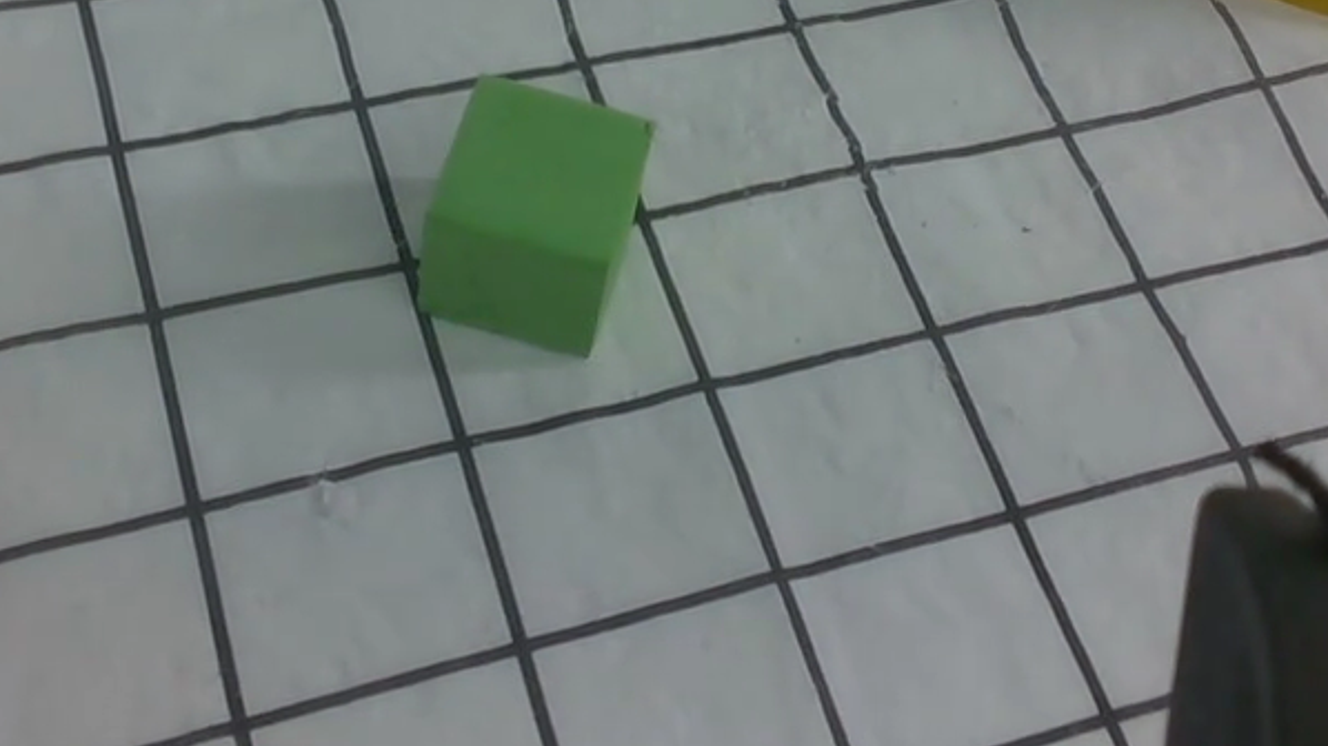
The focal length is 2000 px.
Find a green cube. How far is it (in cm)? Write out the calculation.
Location: (531, 218)
Edges: (497, 332), (565, 97)
Apparent span = √((565 - 497)² + (332 - 97)²) = 245 px
Physical span ≈ 4.5 cm
Depth = focal length × physical span / apparent span = 2000 × 4.5 / 245 = 36.7 cm
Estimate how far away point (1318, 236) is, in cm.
41.4
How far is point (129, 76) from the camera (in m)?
0.406
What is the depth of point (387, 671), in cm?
33.6
